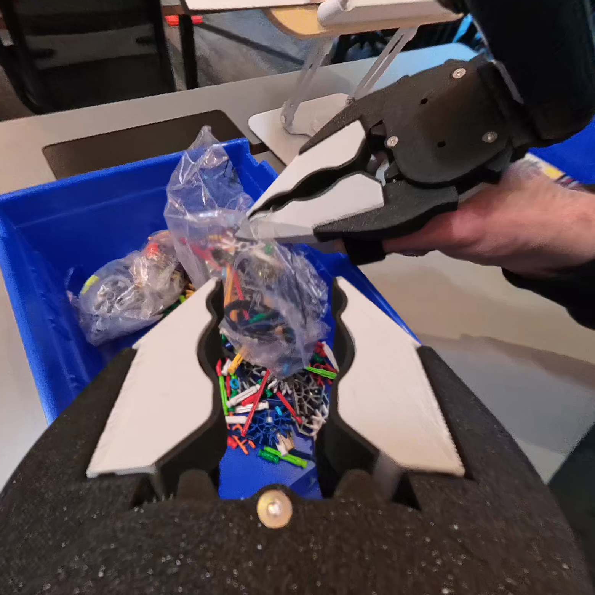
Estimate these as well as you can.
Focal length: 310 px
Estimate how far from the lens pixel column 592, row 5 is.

121.5 centimetres

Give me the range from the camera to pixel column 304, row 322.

16.4 centimetres

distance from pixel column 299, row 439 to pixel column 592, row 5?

182.8 centimetres

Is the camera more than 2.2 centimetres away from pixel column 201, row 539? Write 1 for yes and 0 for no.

1

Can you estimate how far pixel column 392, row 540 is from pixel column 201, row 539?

3.0 centimetres

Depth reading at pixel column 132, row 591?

3.9 centimetres

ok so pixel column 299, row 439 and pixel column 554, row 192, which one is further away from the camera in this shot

Pixel column 299, row 439

